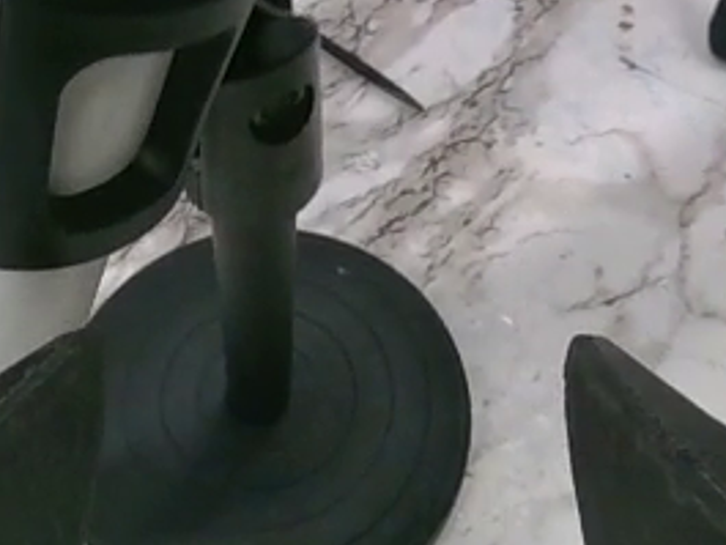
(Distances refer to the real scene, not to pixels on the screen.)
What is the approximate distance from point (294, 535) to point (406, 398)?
0.05m

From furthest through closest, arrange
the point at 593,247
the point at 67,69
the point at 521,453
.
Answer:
the point at 593,247, the point at 521,453, the point at 67,69

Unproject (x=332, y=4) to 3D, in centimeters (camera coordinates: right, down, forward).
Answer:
(-1.0, -9.3, 37.0)

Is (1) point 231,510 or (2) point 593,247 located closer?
(1) point 231,510

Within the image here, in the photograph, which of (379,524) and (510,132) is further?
(510,132)

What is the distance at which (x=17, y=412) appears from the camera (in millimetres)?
115

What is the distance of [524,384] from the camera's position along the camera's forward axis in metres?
0.31

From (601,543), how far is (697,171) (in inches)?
9.30

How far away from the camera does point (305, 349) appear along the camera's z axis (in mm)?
296

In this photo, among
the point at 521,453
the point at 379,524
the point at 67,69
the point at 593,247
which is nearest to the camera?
the point at 67,69

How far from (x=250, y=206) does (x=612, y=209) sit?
0.545 ft

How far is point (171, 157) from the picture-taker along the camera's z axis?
0.431ft

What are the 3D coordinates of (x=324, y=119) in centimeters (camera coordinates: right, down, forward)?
(-1.2, -5.0, 34.8)

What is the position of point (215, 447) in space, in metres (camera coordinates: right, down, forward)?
(-0.038, 0.045, 0.283)

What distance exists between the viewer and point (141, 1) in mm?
103

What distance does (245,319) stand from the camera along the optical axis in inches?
9.45

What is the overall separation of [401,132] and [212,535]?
0.465 feet

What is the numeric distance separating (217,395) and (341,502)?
43mm

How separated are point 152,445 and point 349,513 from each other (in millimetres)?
54

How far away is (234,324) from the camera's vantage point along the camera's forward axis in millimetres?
245

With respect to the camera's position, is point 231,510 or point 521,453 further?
point 521,453

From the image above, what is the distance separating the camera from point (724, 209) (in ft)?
1.09

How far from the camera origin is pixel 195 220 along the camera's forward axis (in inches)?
13.01
